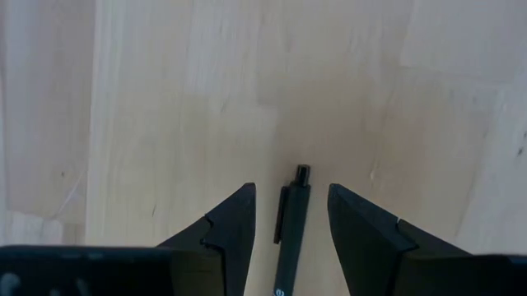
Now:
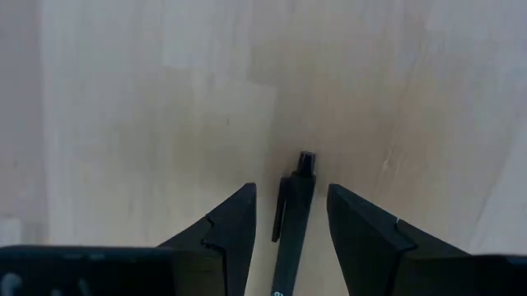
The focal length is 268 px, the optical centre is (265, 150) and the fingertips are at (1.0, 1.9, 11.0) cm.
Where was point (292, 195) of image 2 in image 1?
[291, 202]
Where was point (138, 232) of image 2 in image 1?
[161, 232]
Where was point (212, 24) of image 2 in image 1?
[227, 60]
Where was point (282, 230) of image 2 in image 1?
[283, 233]
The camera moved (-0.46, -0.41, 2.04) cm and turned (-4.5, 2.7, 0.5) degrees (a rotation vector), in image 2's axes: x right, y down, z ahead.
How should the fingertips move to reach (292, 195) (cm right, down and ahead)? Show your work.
Match in image 1: (291, 202)
Lens distortion: small
With the camera's turn undone = (291, 202) rotated by (4.5, -2.7, -0.5) degrees = (278, 180)
Shift in y = 180 − 195 = -15 px
Pixels from centre = 180 − 150 = 30 px
Depth = (focal length × move down − pixels from centre × move ahead) / shift = (268 × (-0.41) − 30 × 2.04) / (-15) = (-109.88 − 61.2) / (-15) = -171.08 / (-15) = 11.4 cm
Right of the camera = (x − centre x) × depth / focal length = (292 − 265) × 11.4 / 268 = 1.1 cm
Down from the camera = (y − centre y) × depth / focal length = (195 − 150) × 11.4 / 268 = 1.9 cm
Offset = (right, down, depth) − fingertips = (1.1, 1.9, 11.4) − (1.0, 1.9, 11.0) = (0.1, 0.0, 0.4) cm
Between the fingers? yes
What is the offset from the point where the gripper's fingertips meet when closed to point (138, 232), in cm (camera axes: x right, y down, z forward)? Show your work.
Match in image 1: (161, 232)
Lens distortion: small
With the camera's turn undone = (161, 232) rotated by (4.5, -2.7, -0.5) degrees = (149, 212)
Shift in y = 212 − 232 = -20 px
Pixels from centre = 212 − 150 = 62 px
Depth = (focal length × move down − pixels from centre × move ahead) / shift = (268 × (-0.41) − 62 × 2.04) / (-20) = (-109.88 − 126.48) / (-20) = -236.36 / (-20) = 11.8 cm
Right of the camera = (x − centre x) × depth / focal length = (138 − 265) × 11.8 / 268 = -5.6 cm
Down from the camera = (y − centre y) × depth / focal length = (232 − 150) × 11.8 / 268 = 3.6 cm
Offset = (right, down, depth) − fingertips = (-5.6, 3.6, 11.8) − (1.0, 1.9, 11.0) = (-6.6, 1.7, 0.8) cm
Between the fingers? no
